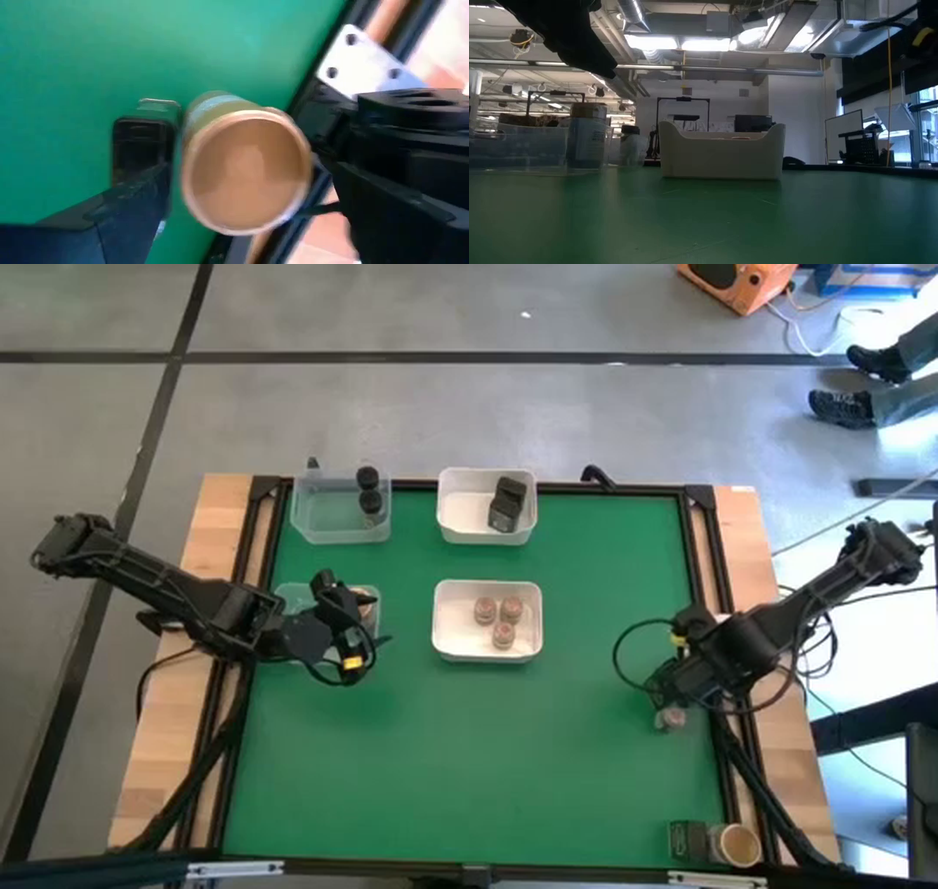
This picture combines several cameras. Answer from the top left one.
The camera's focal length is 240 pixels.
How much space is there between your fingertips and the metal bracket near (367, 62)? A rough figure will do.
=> 17 centimeters.
